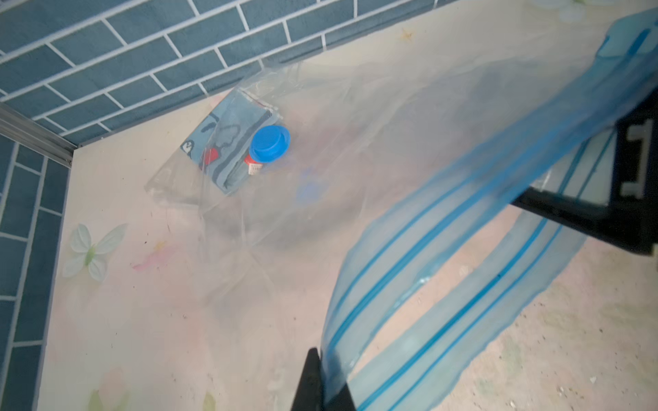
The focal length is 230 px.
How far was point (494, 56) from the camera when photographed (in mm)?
348

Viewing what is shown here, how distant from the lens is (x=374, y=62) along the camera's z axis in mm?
386

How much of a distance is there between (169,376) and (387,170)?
370 mm

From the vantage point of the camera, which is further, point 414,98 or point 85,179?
point 85,179

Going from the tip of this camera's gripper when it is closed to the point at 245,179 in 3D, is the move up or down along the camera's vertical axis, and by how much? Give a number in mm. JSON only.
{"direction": "up", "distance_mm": 106}

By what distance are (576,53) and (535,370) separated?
0.403 m

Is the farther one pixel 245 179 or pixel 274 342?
pixel 245 179

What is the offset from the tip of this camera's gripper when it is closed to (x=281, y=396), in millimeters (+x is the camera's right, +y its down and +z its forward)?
(-45, 133, 160)

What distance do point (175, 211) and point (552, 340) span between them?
0.491 meters

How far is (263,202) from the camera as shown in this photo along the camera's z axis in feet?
1.096

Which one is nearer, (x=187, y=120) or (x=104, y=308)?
(x=104, y=308)

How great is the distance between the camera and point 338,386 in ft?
0.234

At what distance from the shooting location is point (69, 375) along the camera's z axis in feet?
0.995

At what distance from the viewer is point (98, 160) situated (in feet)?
1.389

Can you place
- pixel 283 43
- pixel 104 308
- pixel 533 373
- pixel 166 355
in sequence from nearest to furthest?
pixel 533 373, pixel 166 355, pixel 104 308, pixel 283 43

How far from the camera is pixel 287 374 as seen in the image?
0.261m

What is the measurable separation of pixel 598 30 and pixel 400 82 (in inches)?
10.98

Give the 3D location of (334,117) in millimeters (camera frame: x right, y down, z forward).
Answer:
(20, -149, 361)

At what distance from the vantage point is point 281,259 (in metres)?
0.304

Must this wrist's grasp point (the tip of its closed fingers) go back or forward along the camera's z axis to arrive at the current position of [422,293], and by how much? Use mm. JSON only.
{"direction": "forward", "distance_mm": 168}

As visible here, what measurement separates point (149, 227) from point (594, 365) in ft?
1.828

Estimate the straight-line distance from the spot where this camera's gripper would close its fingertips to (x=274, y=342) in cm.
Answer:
20.6

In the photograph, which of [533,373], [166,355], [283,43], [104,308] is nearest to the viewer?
[533,373]

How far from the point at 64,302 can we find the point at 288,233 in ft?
1.143

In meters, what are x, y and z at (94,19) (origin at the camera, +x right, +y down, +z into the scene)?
(-0.294, -0.243, 0.300)

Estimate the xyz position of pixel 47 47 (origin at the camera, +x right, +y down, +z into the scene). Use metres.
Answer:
(-0.362, -0.214, 0.306)

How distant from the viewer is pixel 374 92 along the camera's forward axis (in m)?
0.365
